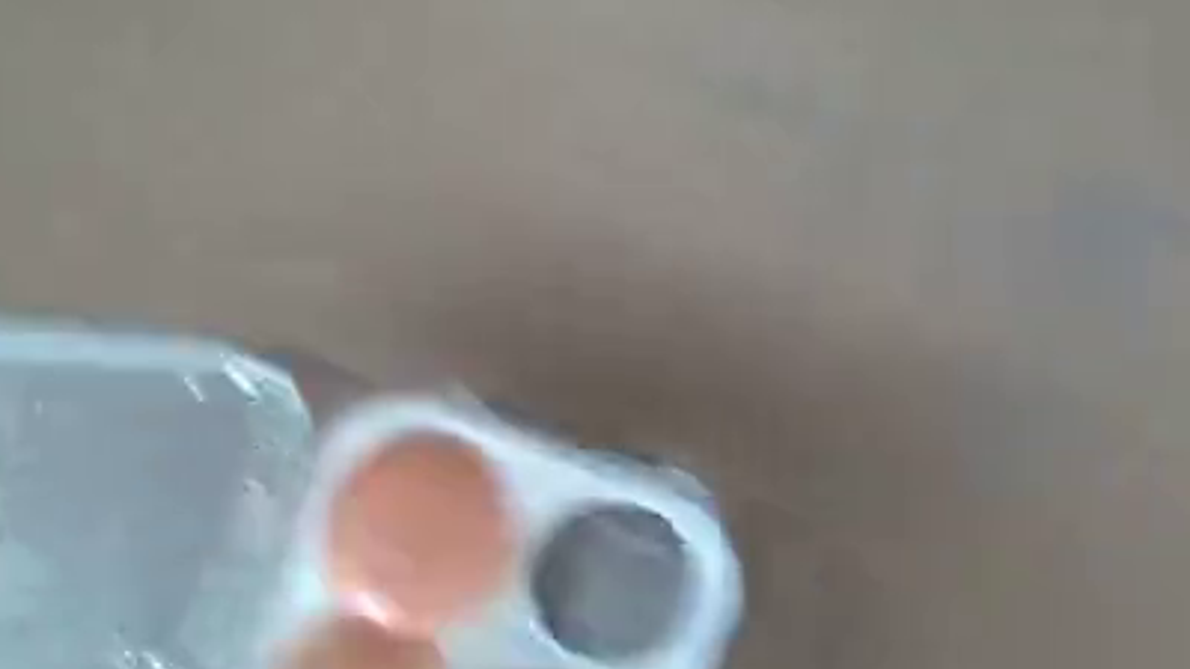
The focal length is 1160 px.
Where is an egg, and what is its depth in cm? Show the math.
Pixel: (417, 518)
Edges: (331, 578), (502, 493)
Span in the image = sqrt((502 - 331)^2 + (578 - 493)^2) = 191 px
Actual span ≈ 4.0 cm
Distance = focal length * actual span / span in the image = 1160 * 4.0 / 191 = 24.3 cm
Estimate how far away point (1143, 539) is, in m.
0.292
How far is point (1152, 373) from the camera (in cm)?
28.4
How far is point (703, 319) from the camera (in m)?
0.286
